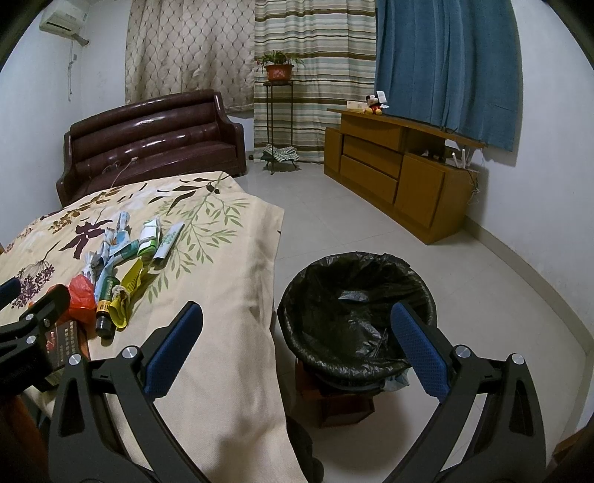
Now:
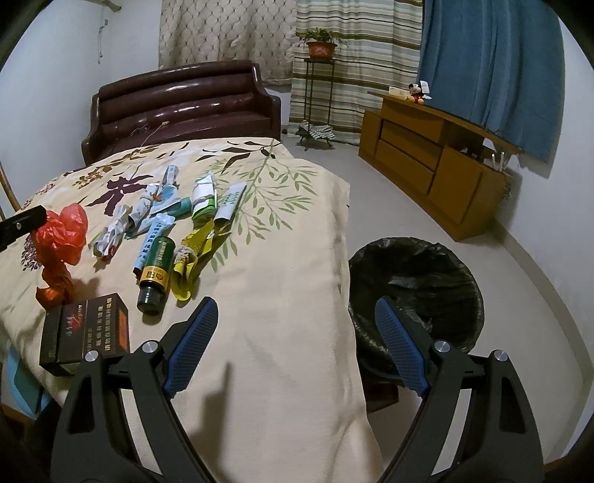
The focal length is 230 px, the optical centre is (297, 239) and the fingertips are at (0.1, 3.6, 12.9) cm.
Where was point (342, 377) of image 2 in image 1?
[250, 389]
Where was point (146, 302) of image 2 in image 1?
[101, 328]
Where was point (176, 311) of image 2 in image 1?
[121, 334]
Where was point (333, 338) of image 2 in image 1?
[238, 356]
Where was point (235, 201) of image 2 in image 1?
[171, 241]
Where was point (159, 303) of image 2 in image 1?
[110, 329]
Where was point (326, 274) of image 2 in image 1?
[237, 300]
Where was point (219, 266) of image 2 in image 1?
[154, 298]
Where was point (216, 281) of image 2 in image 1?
[151, 310]
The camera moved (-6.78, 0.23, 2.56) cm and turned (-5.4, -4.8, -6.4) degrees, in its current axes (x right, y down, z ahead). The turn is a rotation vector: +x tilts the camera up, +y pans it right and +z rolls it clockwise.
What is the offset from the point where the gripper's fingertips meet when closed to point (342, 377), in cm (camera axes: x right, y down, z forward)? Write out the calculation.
Same point in image 1: (250, 389)
Lens distortion: too large to triangulate
Estimated depth ≈ 13.9 cm
Right of the camera ≈ 3.2 cm
Down from the camera ≈ 9.7 cm
Offset = (right, down, depth) - fingertips = (3.2, 9.7, 13.9) - (0.1, 3.6, 12.9) = (3.1, 6.1, 1.0) cm
Between the fingers? no
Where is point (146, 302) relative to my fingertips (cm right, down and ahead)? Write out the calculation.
Same point in image 1: (101, 328)
Lens distortion: too large to triangulate
Estimated depth ≈ 13.7 cm
Right of the camera ≈ -11.0 cm
Down from the camera ≈ 4.6 cm
Offset = (right, down, depth) - fingertips = (-11.0, 4.6, 13.7) - (0.1, 3.6, 12.9) = (-11.1, 1.0, 0.8) cm
Between the fingers? no
